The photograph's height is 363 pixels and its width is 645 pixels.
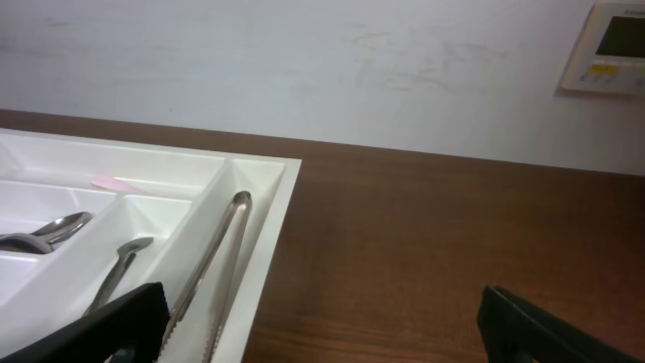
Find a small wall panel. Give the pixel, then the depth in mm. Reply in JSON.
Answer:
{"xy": [615, 36], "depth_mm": 479}

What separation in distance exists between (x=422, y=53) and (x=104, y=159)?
50.3 cm

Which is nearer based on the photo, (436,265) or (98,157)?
(436,265)

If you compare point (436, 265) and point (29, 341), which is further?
point (436, 265)

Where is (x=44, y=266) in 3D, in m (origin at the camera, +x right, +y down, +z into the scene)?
(-0.219, 0.069, 0.258)

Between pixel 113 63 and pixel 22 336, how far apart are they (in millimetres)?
509

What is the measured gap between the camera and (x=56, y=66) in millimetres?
609

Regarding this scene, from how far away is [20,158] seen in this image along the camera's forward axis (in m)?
0.457

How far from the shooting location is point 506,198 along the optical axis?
1.585ft

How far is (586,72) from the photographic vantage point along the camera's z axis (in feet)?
1.662

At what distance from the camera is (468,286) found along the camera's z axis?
1.076 feet

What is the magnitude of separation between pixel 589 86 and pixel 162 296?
2.170 ft

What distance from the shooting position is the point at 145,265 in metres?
0.323

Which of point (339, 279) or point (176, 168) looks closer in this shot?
point (339, 279)

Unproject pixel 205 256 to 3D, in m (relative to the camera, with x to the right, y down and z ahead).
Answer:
(-0.117, 0.078, 0.334)

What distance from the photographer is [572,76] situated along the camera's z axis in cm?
51.3

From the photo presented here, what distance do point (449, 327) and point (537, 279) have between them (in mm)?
132

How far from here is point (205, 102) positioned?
61.1 cm
